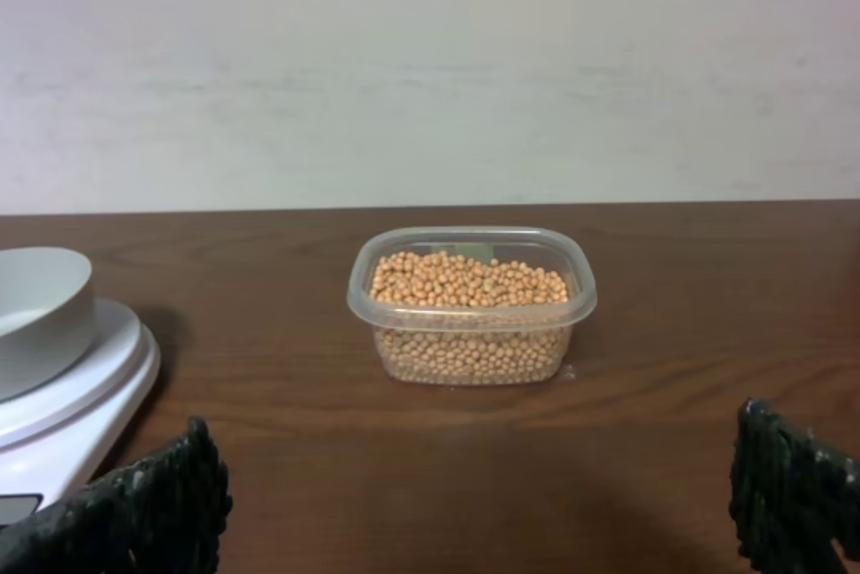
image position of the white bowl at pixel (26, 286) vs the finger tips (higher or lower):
higher
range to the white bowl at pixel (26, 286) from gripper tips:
389 millimetres
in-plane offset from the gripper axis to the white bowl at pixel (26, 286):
298 millimetres to the left, 74 millimetres down
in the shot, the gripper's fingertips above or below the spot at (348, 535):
above
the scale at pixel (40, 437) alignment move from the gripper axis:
236 millimetres to the left, 124 millimetres down
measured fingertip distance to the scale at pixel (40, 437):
306 millimetres
